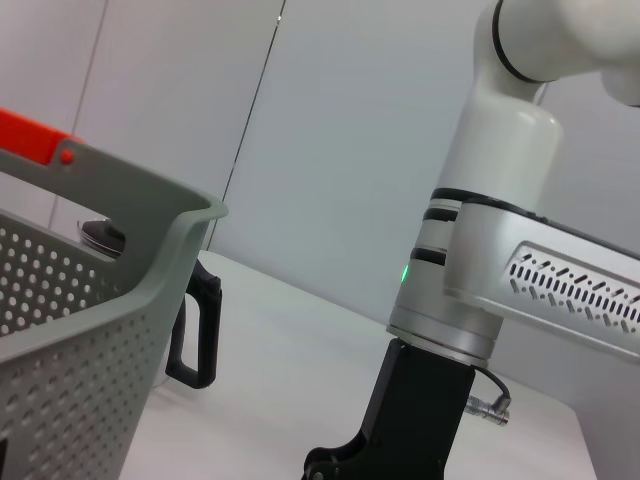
The spot at pixel <186, 84> lies at roughly 76 centimeters from the camera.
From where the picture was taken, the spot at pixel <52, 73> is about 54 centimeters away.
The photo places the spot at pixel <222, 140> at a depth of 91 centimeters.
In camera coordinates, the spot at pixel <200, 94> has a depth of 80 centimeters.
Of the spot at pixel <33, 172> and the spot at pixel <138, 45>, the more distant from the viewpoint is the spot at pixel <138, 45>.
The actual distance between the spot at pixel <222, 140> and the spot at pixel <27, 58> is close to 41 centimeters.
The spot at pixel <27, 58> lies at roughly 51 centimeters from the camera.
The distance from the spot at pixel <200, 94> to the spot at pixel <186, 84> is 4 centimeters.
